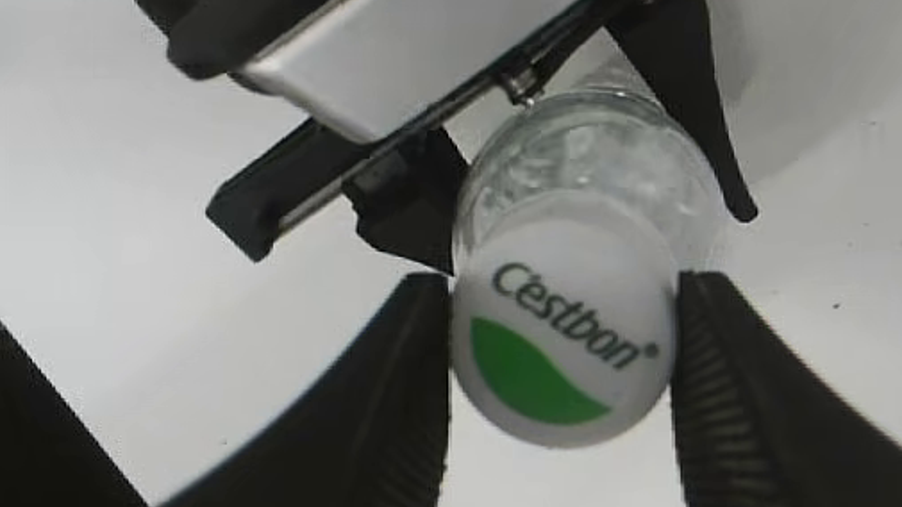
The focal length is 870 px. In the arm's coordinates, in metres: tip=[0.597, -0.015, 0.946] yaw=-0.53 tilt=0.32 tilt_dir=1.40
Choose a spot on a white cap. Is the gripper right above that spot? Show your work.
White cap: pixel (561, 331)
Spot straight below the gripper: (566, 338)
Gap right in the picture ≈ 0.001 m
Gap up in the picture ≈ 0.005 m
Picture right, in the arm's axes = (cos(yaw), sin(yaw)) = (cos(-0.53), sin(-0.53)) = (0.863, -0.506)
Picture up, in the arm's axes = (-sin(yaw), cos(yaw)) = (0.506, 0.863)
Move = gap right * picture right + gap up * picture up = 0.001 * (0.863, -0.506) + 0.005 * (0.506, 0.863) = (0.003, 0.004) m
Target = tip + move = (0.597, -0.015) + (0.003, 0.004) = (0.600, -0.011) m
Distance to move = sqrt(0.003^2 + 0.004^2) = 0.005 m
Lined up (within 0.02 m)? 0.005 < 0.02, so yes
